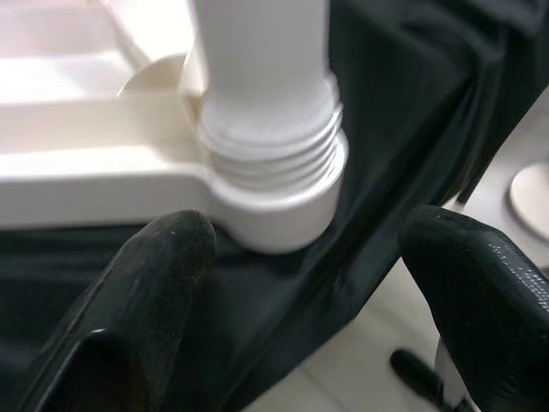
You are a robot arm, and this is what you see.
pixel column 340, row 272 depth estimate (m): 0.167
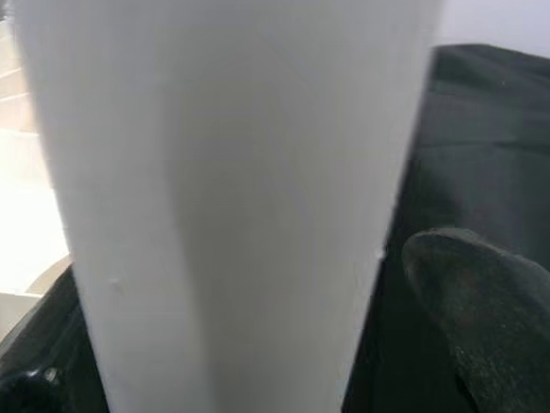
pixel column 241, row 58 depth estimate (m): 0.042
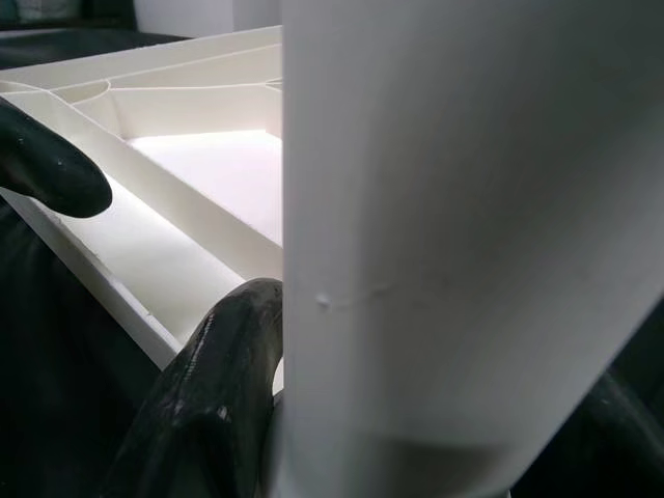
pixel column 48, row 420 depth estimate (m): 0.138
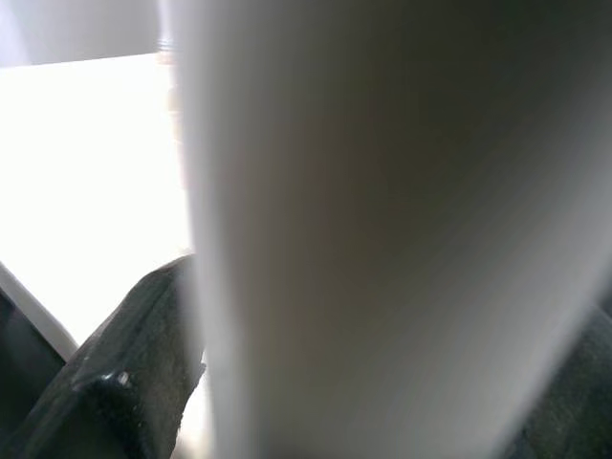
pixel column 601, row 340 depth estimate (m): 0.061
